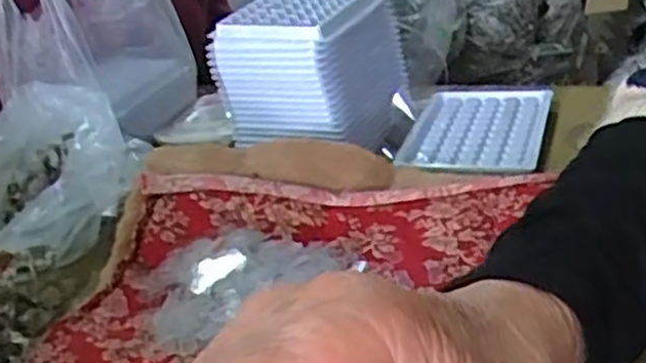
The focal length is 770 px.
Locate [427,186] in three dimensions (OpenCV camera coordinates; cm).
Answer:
(6.5, 0.3, 48.1)

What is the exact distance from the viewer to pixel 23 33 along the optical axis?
25.66 inches

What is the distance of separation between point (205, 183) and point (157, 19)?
281 mm

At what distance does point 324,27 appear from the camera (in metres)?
0.519

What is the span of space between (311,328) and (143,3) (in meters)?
0.595

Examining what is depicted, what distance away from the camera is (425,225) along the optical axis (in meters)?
0.461

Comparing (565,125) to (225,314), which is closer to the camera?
(225,314)

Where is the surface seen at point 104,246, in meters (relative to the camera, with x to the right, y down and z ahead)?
(-0.141, 0.042, 0.504)

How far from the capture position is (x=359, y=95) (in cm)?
57.9

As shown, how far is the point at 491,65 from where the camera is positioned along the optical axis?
170.4 centimetres

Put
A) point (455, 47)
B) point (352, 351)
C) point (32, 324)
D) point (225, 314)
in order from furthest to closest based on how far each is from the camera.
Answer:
point (455, 47) → point (32, 324) → point (225, 314) → point (352, 351)

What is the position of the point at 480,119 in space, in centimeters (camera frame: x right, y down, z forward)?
(12.3, -4.8, 59.6)

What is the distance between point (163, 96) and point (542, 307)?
54.3 cm

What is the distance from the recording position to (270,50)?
0.534m

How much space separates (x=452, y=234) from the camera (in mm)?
442

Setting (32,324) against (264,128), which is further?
(264,128)

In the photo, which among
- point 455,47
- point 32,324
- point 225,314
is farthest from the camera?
point 455,47

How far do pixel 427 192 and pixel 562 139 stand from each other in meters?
0.139

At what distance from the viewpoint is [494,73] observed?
1721 millimetres

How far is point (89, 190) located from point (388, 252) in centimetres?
18.8

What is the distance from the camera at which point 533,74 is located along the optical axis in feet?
5.736

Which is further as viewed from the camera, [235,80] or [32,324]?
[235,80]

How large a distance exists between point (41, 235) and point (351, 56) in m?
0.240
